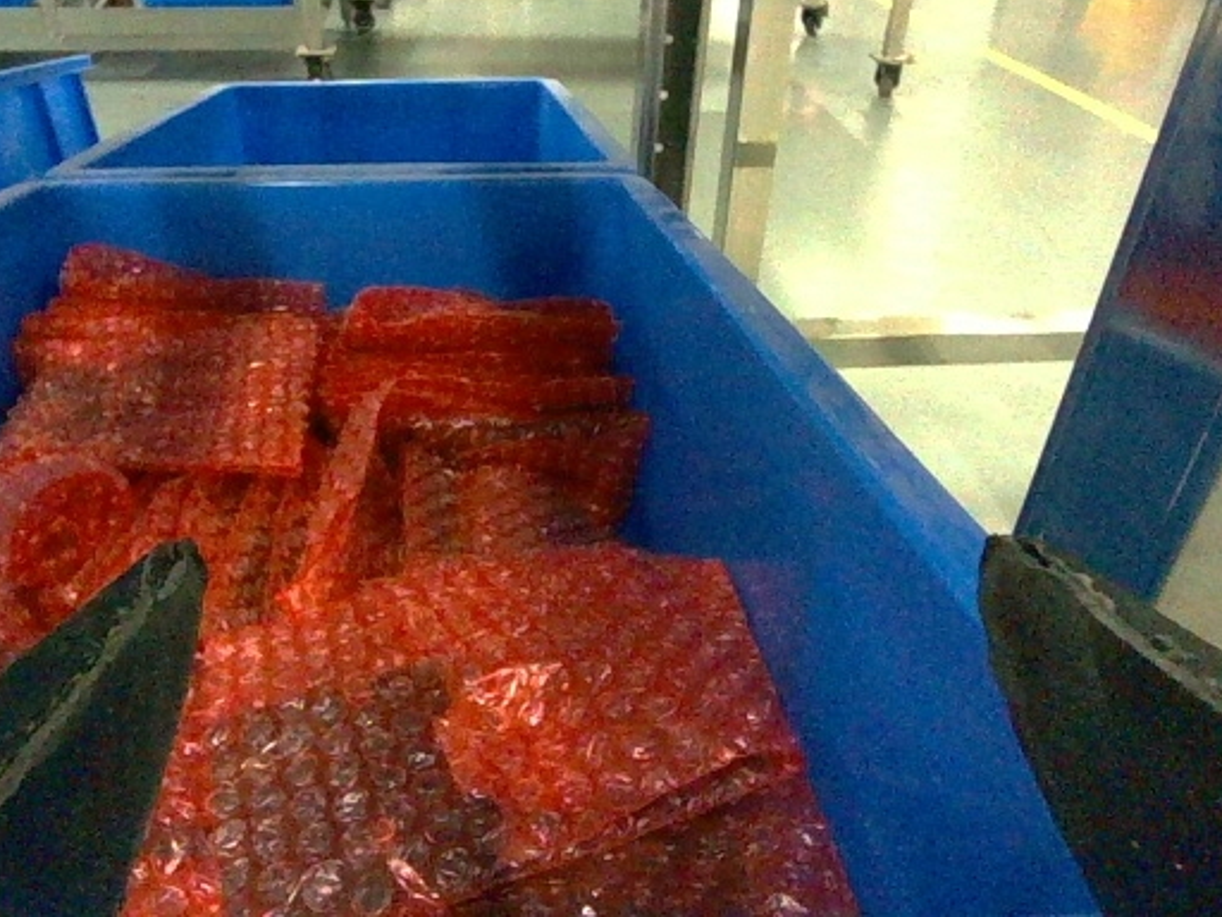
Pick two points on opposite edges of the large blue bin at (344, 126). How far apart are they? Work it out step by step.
Real size ≈ 34.5 cm
Endpoints: (141, 130), (597, 123)
Size in the image = √((597 - 141)² + (130 - 123)²) = 456 px
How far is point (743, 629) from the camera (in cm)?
28.9
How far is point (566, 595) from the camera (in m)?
0.286
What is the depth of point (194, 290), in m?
0.500
